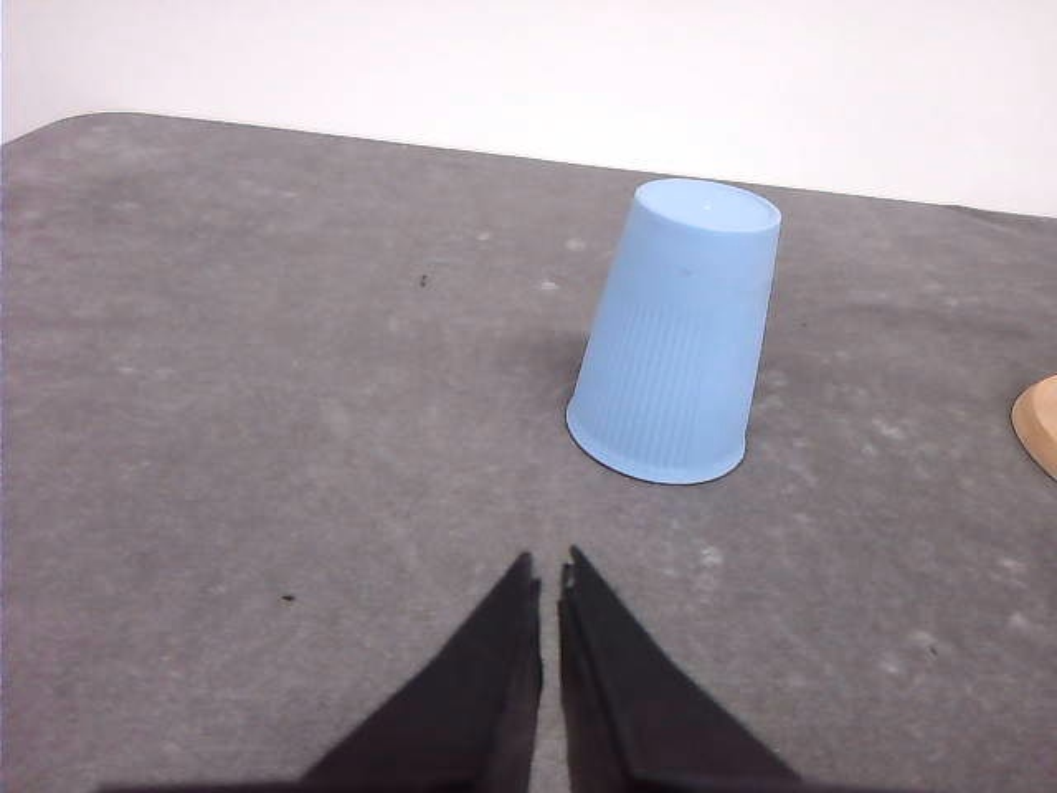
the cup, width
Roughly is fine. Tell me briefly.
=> Probably around 7 cm.
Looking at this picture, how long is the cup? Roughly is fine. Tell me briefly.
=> 13 cm or so.
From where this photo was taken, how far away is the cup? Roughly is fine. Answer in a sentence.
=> I'd say 30 cm.
